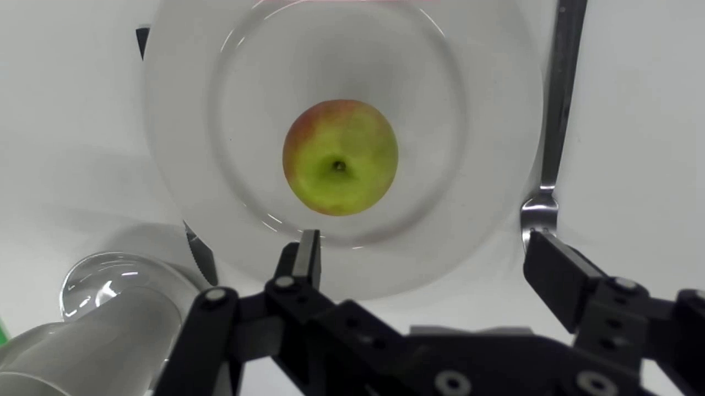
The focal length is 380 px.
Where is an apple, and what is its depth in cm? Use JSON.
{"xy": [341, 152], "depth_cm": 20.3}
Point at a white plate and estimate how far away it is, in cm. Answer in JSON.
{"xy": [248, 61], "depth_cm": 25.7}
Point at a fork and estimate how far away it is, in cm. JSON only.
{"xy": [540, 208], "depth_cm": 26.7}
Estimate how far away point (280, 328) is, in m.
0.109
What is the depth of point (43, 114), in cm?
29.4
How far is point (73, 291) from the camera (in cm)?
33.7
